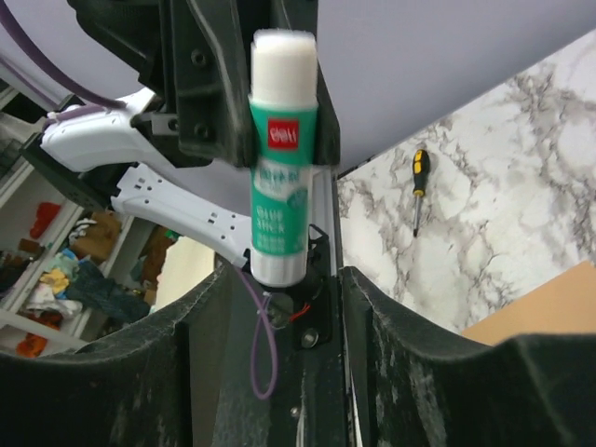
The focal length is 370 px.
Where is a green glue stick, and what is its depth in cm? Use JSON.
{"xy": [284, 104], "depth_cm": 9.5}
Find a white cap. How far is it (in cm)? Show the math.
Pixel: (284, 55)
Edges: (251, 68), (316, 69)
Span in the image = sqrt((316 - 251)^2 + (69 - 68)^2) = 65 px
Actual span: about 1.7 cm
Distance from the camera = focal length * actual span / span in the image = 370 * 1.7 / 65 = 9.7 cm
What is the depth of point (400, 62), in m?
0.615
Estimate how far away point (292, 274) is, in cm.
12.3
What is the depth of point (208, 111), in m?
0.160
